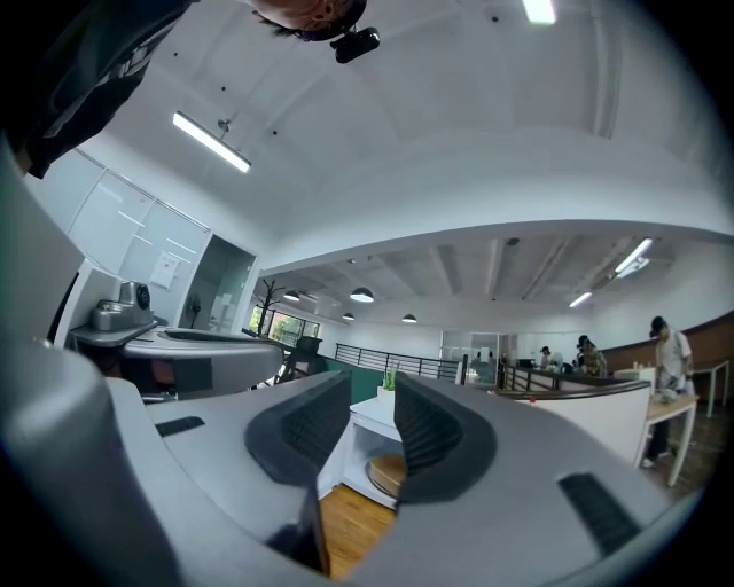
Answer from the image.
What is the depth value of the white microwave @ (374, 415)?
about 39 cm
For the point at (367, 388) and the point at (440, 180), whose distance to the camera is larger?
the point at (440, 180)
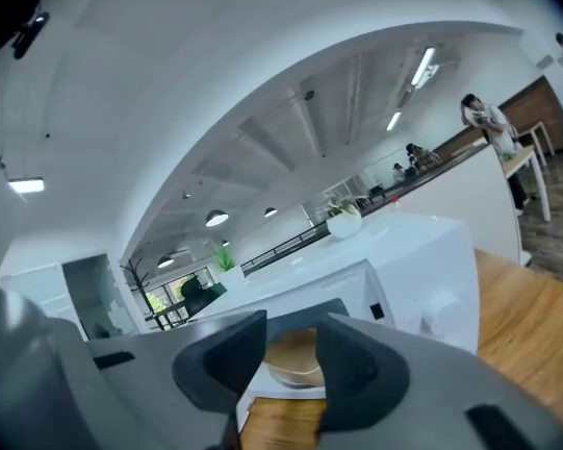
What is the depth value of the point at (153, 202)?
about 155 cm
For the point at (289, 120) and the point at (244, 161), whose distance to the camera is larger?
the point at (244, 161)
